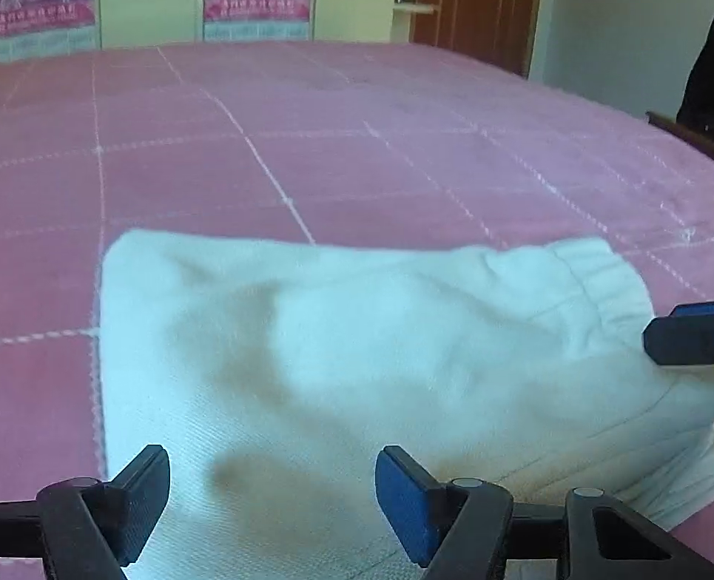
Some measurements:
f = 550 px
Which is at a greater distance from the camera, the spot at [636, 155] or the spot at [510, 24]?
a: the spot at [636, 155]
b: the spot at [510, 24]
b
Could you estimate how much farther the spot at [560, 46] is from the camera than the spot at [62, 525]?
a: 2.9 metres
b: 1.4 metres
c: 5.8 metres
a
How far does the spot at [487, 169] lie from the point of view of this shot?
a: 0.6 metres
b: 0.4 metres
a
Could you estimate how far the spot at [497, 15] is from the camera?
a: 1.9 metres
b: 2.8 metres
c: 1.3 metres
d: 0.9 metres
b
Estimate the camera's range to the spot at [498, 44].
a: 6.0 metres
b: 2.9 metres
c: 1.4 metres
b
